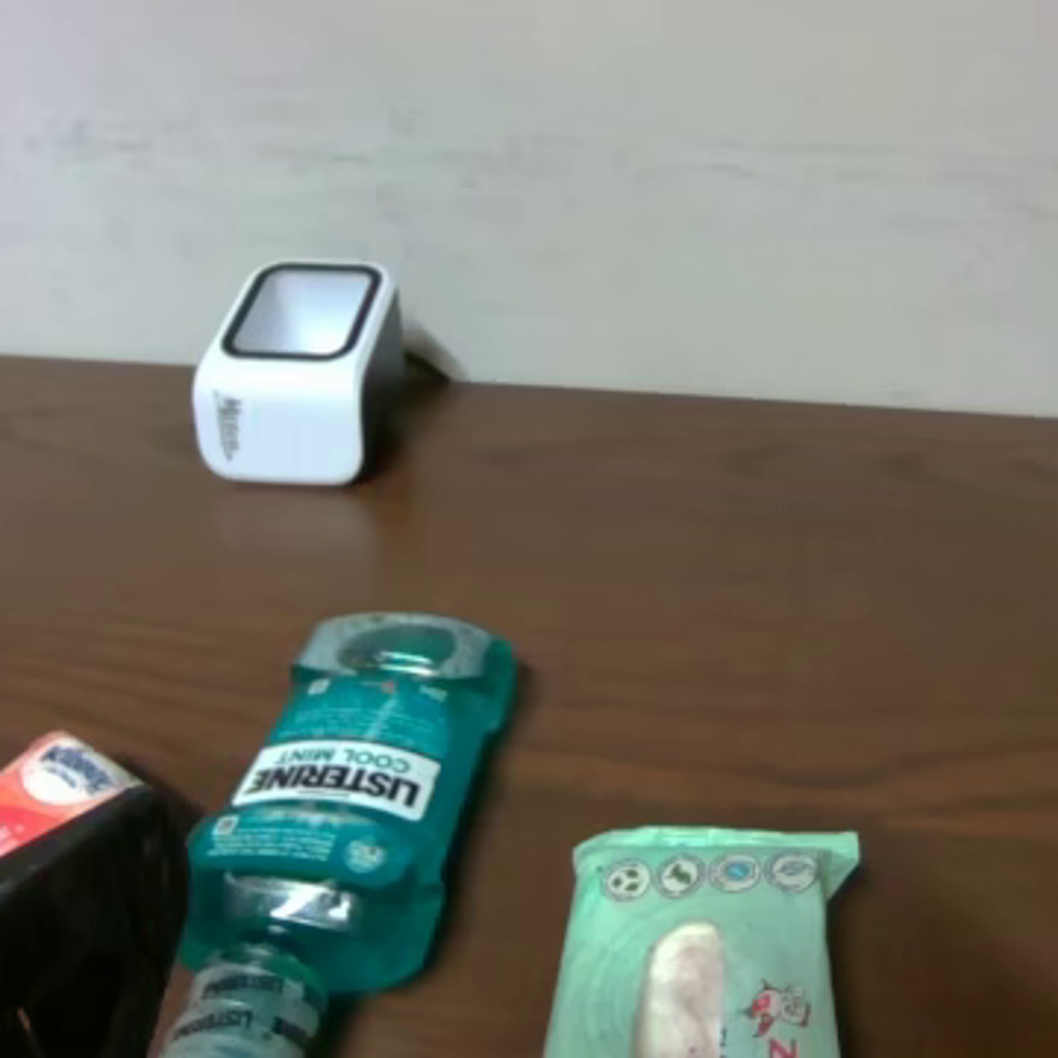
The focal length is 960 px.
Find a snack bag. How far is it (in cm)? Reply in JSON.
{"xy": [695, 959], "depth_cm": 23.1}
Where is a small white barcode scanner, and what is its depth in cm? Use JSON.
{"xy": [301, 365], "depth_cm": 47.7}
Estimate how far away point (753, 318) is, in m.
0.58
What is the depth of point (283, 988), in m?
0.23
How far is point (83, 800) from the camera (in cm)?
27.2
